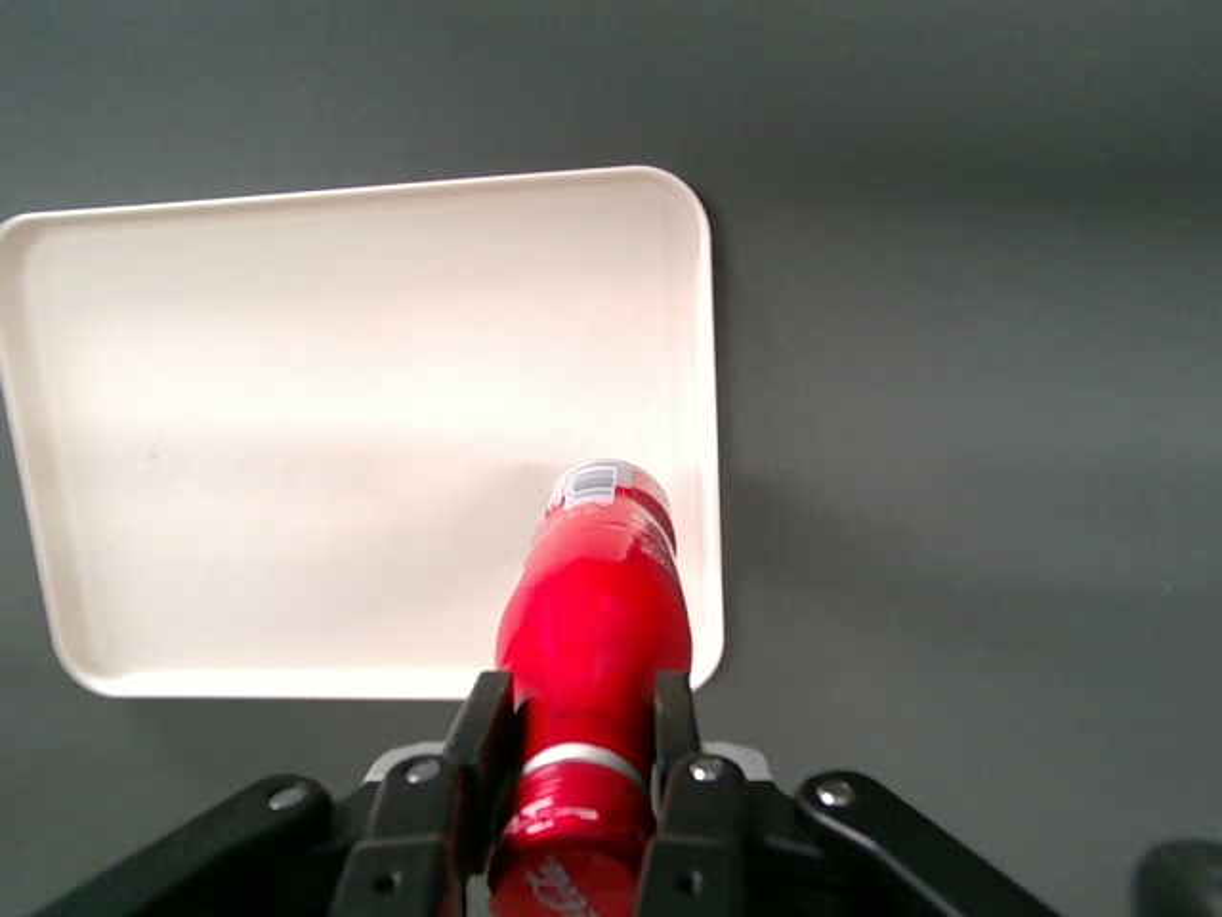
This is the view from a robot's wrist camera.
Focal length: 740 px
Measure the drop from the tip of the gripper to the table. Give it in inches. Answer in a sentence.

I'd estimate 9.3 inches.

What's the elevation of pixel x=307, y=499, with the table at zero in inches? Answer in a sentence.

It's 0.0 inches up.

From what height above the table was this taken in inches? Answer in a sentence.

It's 14.9 inches up.

